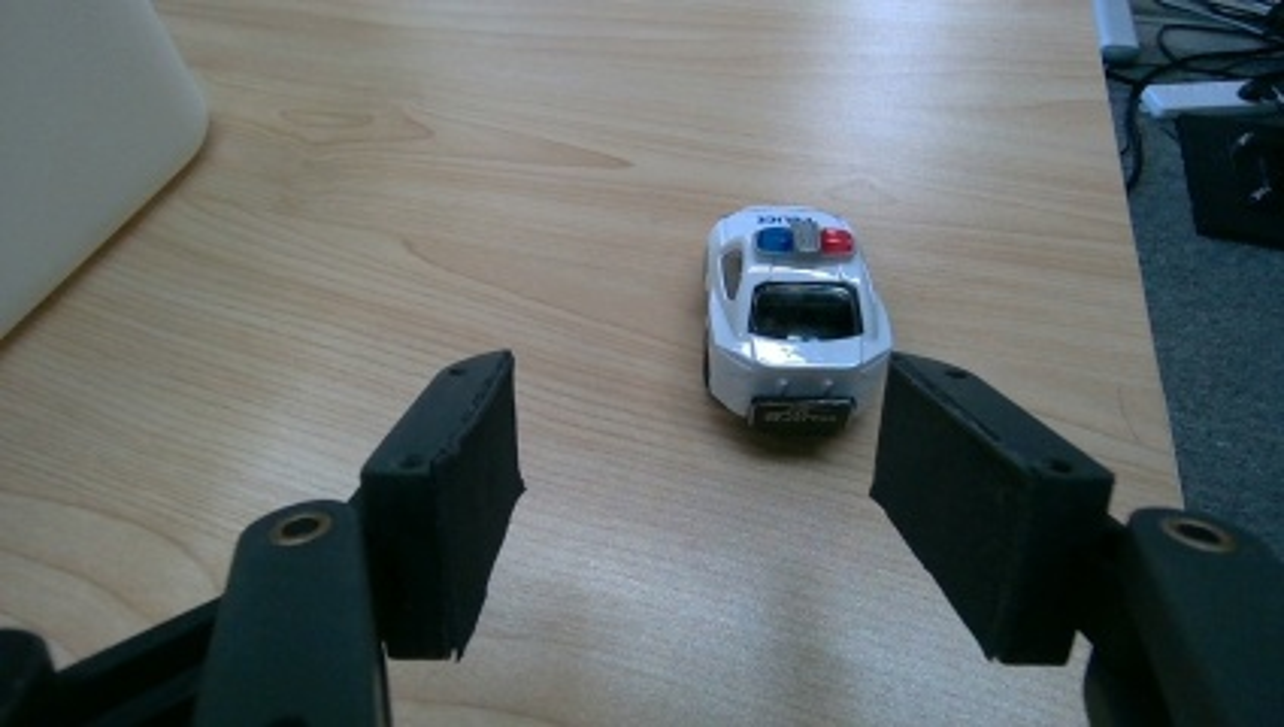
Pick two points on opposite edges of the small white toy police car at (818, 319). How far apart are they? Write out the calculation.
True size ≈ 3.9 cm
Edge pixels: (711, 317), (889, 321)
Size in the image = √((889 − 711)² + (321 − 317)²) = 178 px
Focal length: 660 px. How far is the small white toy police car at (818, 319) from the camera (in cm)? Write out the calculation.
Distance from the camera = focal length × true size ÷ size in the image = 660 × 3.9 ÷ 178 = 14.5 cm
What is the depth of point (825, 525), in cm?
14.4
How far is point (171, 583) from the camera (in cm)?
14.2
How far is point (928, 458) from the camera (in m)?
0.086
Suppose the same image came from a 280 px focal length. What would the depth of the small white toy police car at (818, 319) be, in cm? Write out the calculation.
Distance from the camera = focal length × true size ÷ size in the image = 280 × 3.9 ÷ 178 = 6.1 cm
